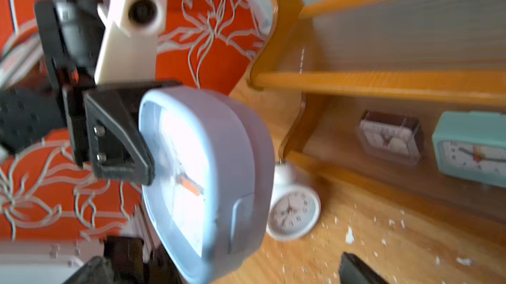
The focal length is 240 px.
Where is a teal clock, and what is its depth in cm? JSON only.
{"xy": [484, 143], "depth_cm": 20.2}
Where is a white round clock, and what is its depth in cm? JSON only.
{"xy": [295, 202], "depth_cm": 31.8}
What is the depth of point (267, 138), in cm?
13.5
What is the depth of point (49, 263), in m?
0.33
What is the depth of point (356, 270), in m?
0.09
